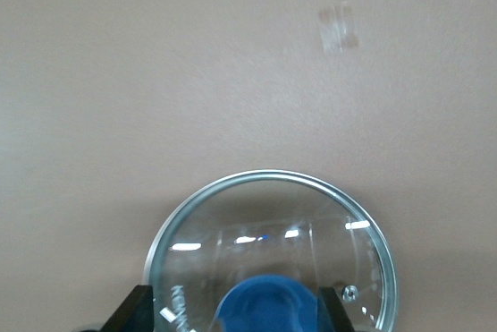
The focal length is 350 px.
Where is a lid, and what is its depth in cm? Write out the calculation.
Location: (240, 261)
Endpoints: (144, 274), (394, 274)
Apparent span = 394 − 144 = 250 px
Actual span ≈ 17.2 cm
Distance from the camera = focal length × actual span ÷ apparent span = 350 × 17.2 ÷ 250 = 24.1 cm
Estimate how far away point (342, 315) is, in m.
0.127
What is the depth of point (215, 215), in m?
0.238
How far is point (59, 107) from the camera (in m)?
0.240
